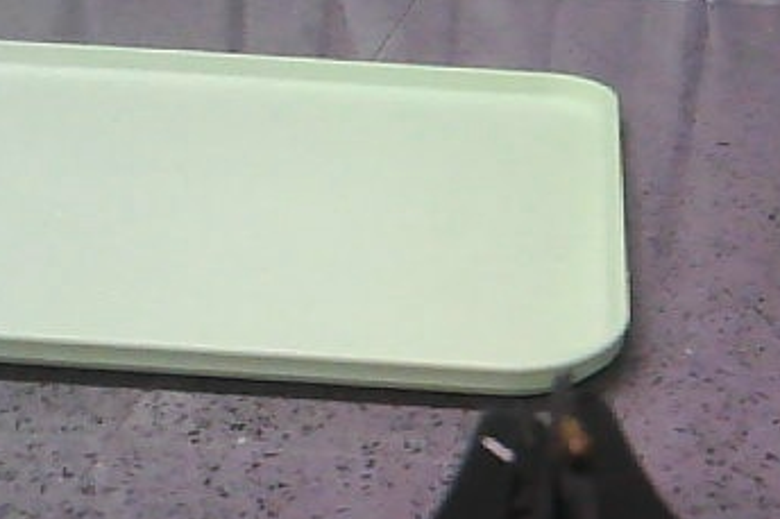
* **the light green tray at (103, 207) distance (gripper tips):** 33 cm
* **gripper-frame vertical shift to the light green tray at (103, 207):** down by 8 cm
